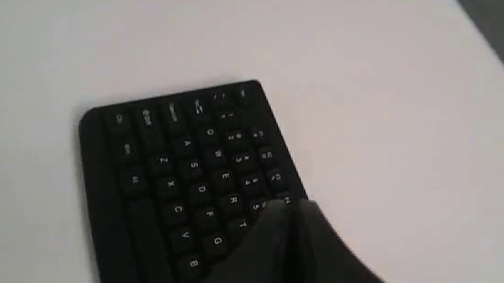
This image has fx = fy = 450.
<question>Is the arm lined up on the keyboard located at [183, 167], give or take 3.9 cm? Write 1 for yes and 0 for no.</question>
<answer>0</answer>
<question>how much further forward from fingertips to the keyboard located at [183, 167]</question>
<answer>0.186 m</answer>
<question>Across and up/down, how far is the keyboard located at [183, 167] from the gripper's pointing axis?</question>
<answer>0.071 m left and 0.061 m down</answer>
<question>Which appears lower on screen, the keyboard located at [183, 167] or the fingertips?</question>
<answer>the fingertips</answer>
